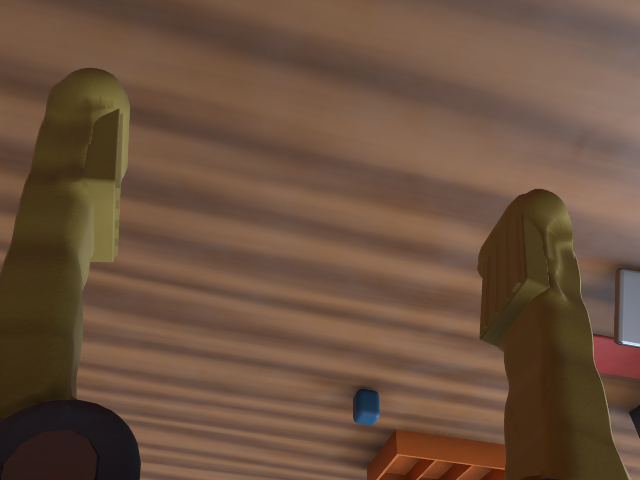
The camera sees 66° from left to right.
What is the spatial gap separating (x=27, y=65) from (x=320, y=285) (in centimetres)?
24.0

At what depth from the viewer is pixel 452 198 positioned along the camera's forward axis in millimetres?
322

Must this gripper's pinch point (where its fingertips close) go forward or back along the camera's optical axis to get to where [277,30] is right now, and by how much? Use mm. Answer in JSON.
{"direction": "forward", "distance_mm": 116}

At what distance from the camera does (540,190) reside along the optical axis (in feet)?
0.426

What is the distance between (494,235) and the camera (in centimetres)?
13.8

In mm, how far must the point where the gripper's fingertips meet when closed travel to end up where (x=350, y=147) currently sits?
168

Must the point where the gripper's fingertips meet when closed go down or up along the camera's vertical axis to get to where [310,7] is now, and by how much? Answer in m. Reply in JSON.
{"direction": "up", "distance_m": 0.097}

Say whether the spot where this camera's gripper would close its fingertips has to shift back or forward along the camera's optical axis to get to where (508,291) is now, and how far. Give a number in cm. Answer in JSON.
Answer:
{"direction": "back", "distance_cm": 2.2}

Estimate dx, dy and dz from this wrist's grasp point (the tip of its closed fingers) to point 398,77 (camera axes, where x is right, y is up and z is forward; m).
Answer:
(0.041, 0.070, 0.130)

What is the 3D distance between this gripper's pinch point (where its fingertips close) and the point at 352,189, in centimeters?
18.7

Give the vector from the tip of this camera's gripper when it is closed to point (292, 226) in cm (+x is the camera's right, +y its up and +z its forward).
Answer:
(-2.0, -0.8, 21.1)

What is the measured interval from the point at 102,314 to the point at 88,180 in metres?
0.379

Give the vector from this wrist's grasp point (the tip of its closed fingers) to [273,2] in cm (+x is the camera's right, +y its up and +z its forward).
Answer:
(-2.4, 9.9, 10.6)

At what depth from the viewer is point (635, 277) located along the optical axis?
35.2 centimetres

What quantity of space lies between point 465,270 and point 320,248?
110 mm

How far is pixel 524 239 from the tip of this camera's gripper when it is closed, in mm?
54

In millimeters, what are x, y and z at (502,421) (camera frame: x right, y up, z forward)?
(199, -197, 536)

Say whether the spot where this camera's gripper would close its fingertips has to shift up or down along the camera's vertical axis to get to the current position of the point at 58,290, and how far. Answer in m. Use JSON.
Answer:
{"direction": "down", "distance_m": 0.025}

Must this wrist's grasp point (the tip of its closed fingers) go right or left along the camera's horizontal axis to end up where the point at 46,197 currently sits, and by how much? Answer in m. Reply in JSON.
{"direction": "left", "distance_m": 0.048}

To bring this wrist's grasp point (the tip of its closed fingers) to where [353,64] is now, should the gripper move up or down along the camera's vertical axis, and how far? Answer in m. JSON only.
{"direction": "up", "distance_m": 0.076}
